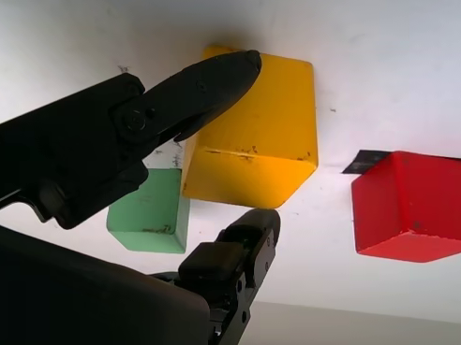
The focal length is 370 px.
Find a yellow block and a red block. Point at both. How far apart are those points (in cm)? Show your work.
Yellow block: at (251, 158), depth ≈ 13.8 cm
Red block: at (411, 198), depth ≈ 19.3 cm
Gap across the image ≈ 9.7 cm
Depth gap = 19.3 − 13.8 = 5.5 cm
Distance = √(gap across the image² + depth gap²) = √(9.7² + 5.5²) = 11.2 cm
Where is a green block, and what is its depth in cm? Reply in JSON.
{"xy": [147, 220], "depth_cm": 24.5}
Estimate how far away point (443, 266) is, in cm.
39.3
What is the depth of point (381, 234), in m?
0.21
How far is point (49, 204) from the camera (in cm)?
8.8
